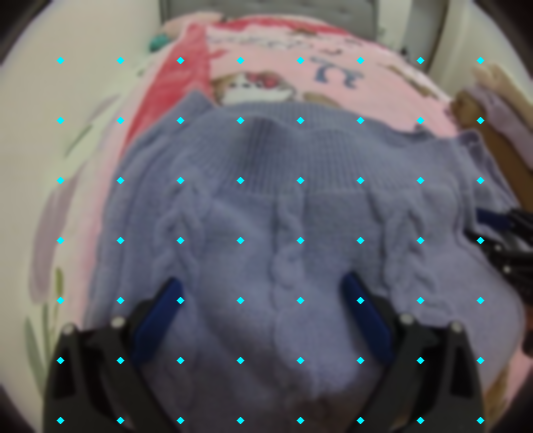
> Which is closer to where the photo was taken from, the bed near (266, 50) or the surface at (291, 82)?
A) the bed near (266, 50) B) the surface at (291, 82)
B
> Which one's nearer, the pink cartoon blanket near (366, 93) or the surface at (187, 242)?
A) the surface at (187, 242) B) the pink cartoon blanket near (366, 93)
A
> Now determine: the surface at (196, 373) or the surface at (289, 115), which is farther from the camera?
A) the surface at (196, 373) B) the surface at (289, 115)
B
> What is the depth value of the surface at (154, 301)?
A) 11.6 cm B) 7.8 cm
B
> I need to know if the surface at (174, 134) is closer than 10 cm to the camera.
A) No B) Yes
A
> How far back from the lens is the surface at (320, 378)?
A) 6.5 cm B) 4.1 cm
A
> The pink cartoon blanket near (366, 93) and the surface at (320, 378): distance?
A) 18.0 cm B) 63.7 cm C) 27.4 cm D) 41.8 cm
D
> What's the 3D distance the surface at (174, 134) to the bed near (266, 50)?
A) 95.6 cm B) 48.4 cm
B
